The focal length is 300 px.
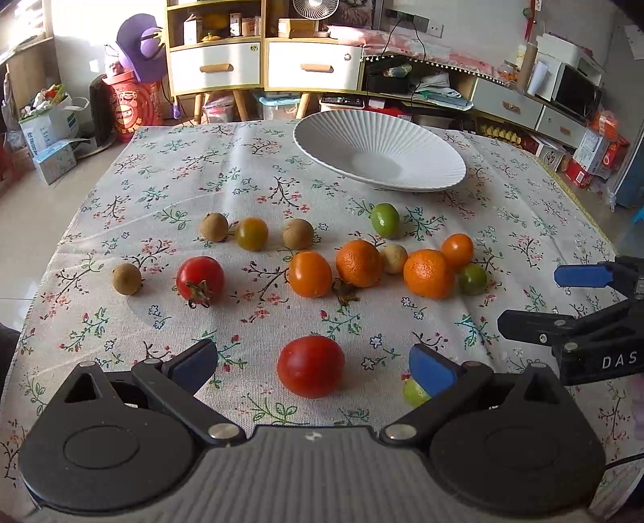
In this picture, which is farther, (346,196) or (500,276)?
(346,196)

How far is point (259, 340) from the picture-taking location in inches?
7.80

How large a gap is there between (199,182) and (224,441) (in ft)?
1.005

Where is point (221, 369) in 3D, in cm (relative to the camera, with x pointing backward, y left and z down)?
(-18.1, 5.9, 6.0)

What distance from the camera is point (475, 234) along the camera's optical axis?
11.15 inches

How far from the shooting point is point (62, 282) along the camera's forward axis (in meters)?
0.210

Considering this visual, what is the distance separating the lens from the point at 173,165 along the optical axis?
333 millimetres

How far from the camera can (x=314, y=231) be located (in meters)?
0.272

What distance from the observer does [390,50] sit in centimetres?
88.9

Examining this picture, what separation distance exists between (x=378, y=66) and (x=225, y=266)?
3.672 ft

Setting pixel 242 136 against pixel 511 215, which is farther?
pixel 242 136

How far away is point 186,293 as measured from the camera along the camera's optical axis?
19.6 centimetres

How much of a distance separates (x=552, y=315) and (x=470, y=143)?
0.440 m

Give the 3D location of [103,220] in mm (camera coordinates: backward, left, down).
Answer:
(-266, 229, -61)

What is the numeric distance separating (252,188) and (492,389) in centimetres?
28.3

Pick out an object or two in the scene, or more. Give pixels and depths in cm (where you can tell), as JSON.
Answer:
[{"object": "small green fruit", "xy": [415, 392]}, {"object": "red tomato", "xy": [310, 366], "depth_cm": 15.9}]

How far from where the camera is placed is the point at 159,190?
0.981 ft

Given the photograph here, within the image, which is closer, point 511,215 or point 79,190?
point 511,215
